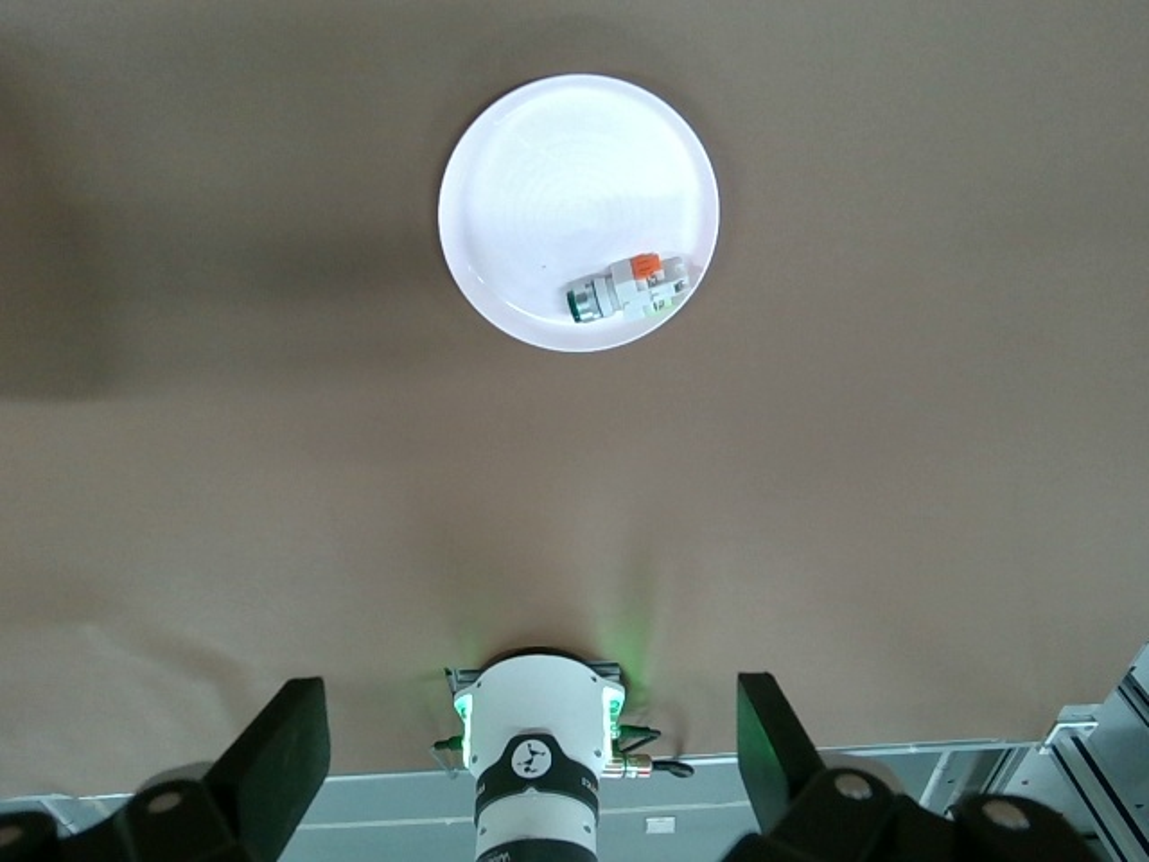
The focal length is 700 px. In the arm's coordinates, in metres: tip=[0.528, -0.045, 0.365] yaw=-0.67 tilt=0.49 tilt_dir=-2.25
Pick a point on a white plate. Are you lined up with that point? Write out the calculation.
White plate: pixel (580, 175)
Going straight down, the gripper lands at: (556, 210)
Offset right in the picture ≈ 0.017 m
Offset up in the picture ≈ 0.024 m
Picture right, in the arm's axes = (cos(yaw), sin(yaw)) = (cos(-0.67), sin(-0.67)) = (0.784, -0.621)
Picture up, in the arm's axes = (-sin(yaw), cos(yaw)) = (0.621, 0.784)
Move = offset right × picture right + offset up × picture up = 0.017 × (0.784, -0.621) + 0.024 × (0.621, 0.784) = (0.028, 0.008) m
New position = tip + move = (0.528, -0.045) + (0.028, 0.008) = (0.556, -0.037) m
Distance to move = √(0.028² + 0.008²) = 0.029 m
Lined up (within 0.02 m)? 0.029 ≥ 0.02, so no
